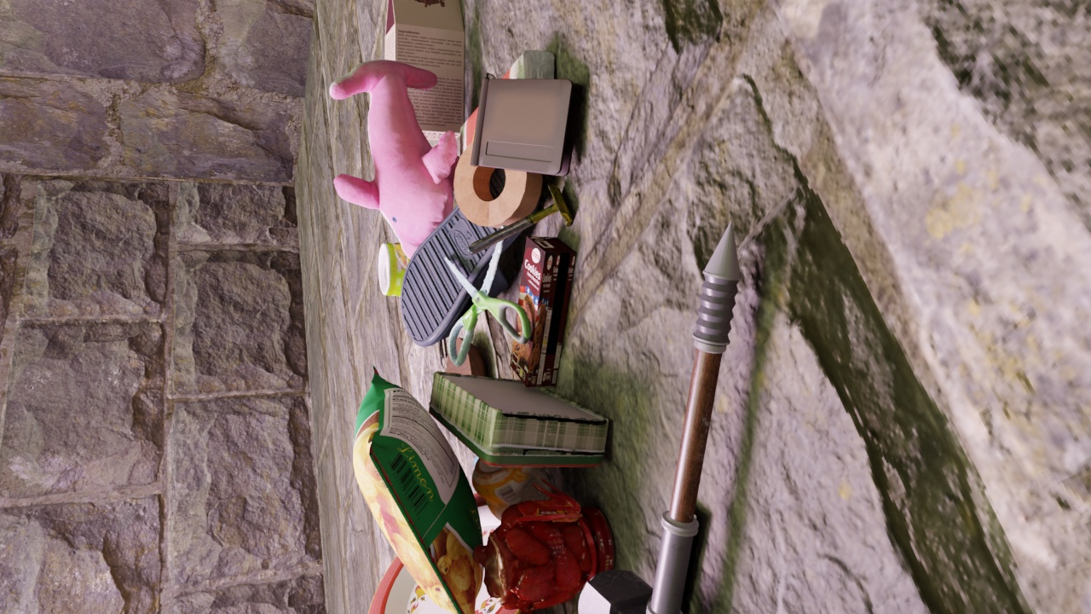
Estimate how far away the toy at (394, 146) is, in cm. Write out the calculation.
Endpoints: (397, 62), (407, 256)
Actual span ≈ 24.4 cm
Apparent span = √((407 − 397)² + (256 − 62)²) = 194 px
Focal length ≈ 780 px
Distance = focal length × actual span ÷ apparent span = 780 × 24.4 ÷ 194 = 98.1 cm
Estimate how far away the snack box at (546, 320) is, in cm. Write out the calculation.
Endpoints: (551, 237), (531, 386)
Actual span ≈ 14.9 cm
Apparent span = √((551 − 531)² + (386 − 237)²) = 150 px
Distance = focal length × actual span ÷ apparent span = 780 × 14.9 ÷ 150 = 77.5 cm
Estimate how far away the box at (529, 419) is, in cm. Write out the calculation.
Endpoints: (429, 411), (608, 432)
Actual span ≈ 17.1 cm
Apparent span = √((608 − 429)² + (432 − 411)²) = 180 px
Distance = focal length × actual span ÷ apparent span = 780 × 17.1 ÷ 180 = 74.1 cm
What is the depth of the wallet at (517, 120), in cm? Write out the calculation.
Endpoints: (475, 124), (574, 124)
Actual span ≈ 9.5 cm
Apparent span = 574 − 475 = 99 px
Distance = focal length × actual span ÷ apparent span = 780 × 9.5 ÷ 99 = 74.8 cm
